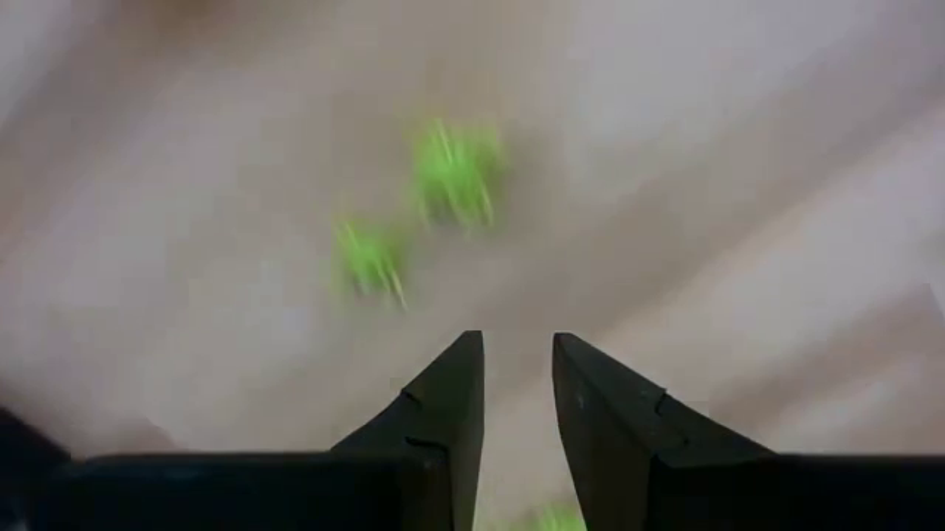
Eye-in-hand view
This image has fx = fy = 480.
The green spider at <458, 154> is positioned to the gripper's left.
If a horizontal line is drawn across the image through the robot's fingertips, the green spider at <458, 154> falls above it.
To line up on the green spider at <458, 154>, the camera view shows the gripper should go up.
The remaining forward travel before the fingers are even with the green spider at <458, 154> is 0.048 m.
